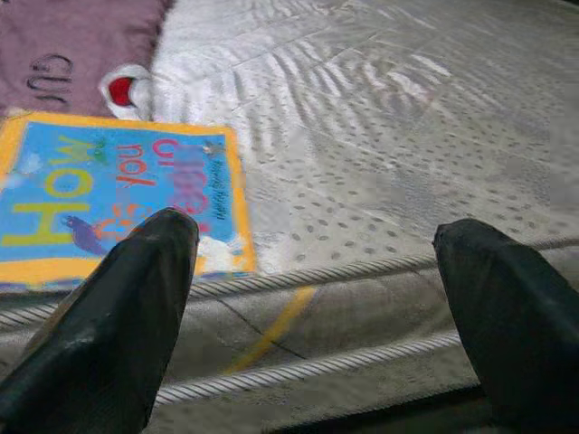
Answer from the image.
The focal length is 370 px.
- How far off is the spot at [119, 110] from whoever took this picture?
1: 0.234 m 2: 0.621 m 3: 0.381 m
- 3
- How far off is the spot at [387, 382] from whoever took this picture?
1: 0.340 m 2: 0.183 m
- 1
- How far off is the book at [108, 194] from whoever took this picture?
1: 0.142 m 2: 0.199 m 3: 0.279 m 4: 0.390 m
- 3
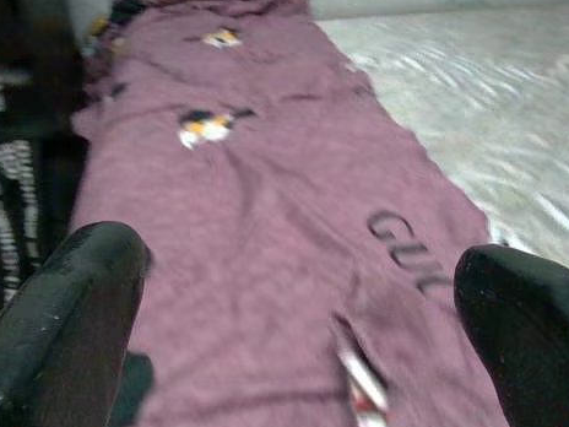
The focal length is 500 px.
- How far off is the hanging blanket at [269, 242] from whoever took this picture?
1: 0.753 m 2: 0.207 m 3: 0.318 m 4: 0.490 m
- 4
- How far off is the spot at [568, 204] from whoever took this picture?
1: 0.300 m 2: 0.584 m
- 2
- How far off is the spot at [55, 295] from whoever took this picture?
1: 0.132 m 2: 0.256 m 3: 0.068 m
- 3
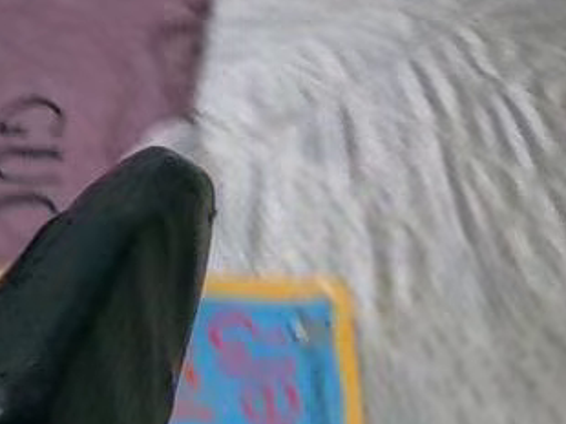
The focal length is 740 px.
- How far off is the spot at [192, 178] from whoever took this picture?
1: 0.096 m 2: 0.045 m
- 1
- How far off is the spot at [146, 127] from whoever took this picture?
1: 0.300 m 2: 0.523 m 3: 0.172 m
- 2
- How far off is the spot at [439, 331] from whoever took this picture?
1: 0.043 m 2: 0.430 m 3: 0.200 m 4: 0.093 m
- 2
